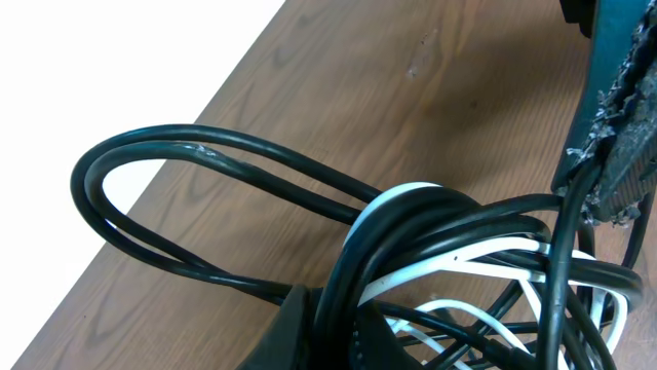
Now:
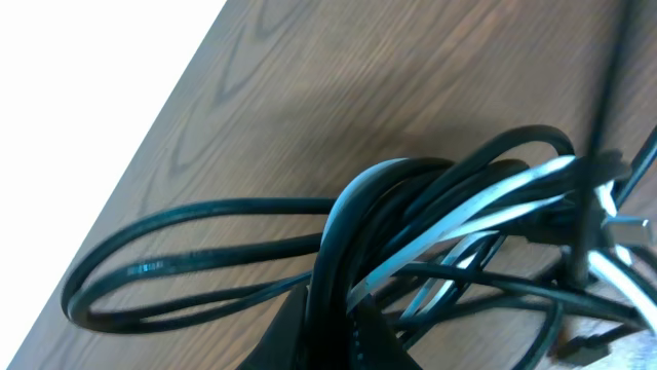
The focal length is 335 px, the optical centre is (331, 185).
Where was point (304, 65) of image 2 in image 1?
[232, 226]
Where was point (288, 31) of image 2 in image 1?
[218, 196]
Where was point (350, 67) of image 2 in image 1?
[273, 228]
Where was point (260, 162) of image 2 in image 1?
[190, 324]
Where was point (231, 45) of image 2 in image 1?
[163, 208]
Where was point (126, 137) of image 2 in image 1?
[37, 307]
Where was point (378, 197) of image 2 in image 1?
on the gripper
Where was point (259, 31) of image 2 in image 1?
[190, 196]
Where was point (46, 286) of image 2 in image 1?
out of view
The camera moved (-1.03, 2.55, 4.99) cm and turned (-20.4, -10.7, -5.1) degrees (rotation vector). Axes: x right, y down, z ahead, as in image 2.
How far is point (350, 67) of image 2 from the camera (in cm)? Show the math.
Same point in image 1: (273, 228)
Lens distortion: small
Corrected for the turn = (273, 228) rotated by (20.4, 10.7, 5.1) degrees = (338, 105)
Parallax in y = 105 - 67 = 38 px
Pixels from centre = 105 - 185 = -80 px
Depth = (focal length * move down - pixels from centre * move ahead) / parallax = (335 * 2.55 - (-80) * 4.99) / 38 = (854.25 - (-399.2)) / 38 = 1253.45 / 38 = 33.0 cm
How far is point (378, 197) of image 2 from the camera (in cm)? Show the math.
Same point in image 1: it moves with the camera, so can't triangulate
Depth by eye ≈ 9.5 cm
